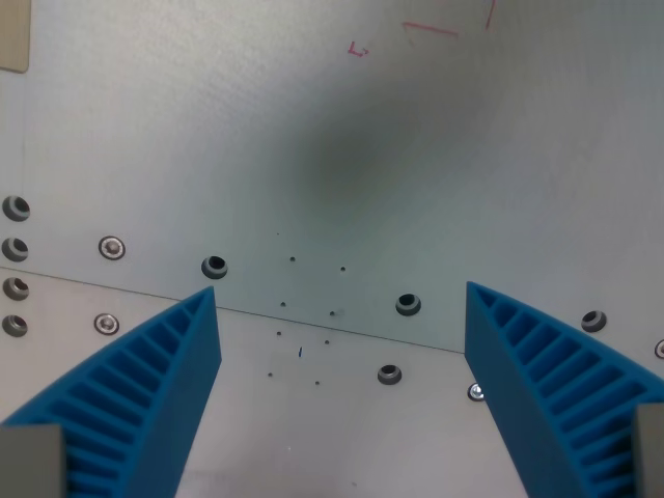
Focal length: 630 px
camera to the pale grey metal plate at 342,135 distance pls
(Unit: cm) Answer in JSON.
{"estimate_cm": 43.7}
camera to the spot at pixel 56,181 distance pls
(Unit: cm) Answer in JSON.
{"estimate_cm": 45.2}
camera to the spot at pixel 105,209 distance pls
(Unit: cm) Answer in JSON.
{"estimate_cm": 46.1}
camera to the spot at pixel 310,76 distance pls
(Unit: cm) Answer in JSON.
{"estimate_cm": 41.9}
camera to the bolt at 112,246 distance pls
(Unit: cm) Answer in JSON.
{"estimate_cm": 47.4}
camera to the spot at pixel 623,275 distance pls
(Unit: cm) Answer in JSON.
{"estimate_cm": 49.1}
